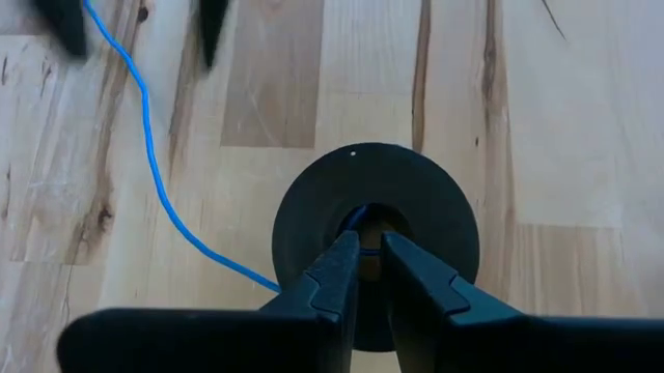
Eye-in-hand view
Judging from the image, how far is the surface at (59, 171) from the surface at (583, 208) in centimetres? Roughly is fine. Number only. Answer: 23
In this picture, how far from the camera is the surface at (344, 116) in centimetres? Roughly is fine. Number only. Answer: 15
Let me check the distance from the surface at (182, 219) to the surface at (193, 96). In centimetres, please. Roughly is fine. Number only. Answer: 6
Give the depth of the surface at (182, 219) relative to the camera. In centimetres, please. Roughly is fine. Number only. Answer: 15
Find the depth of the surface at (583, 208). In centimetres, please. Roughly is fine. Number only. Answer: 14
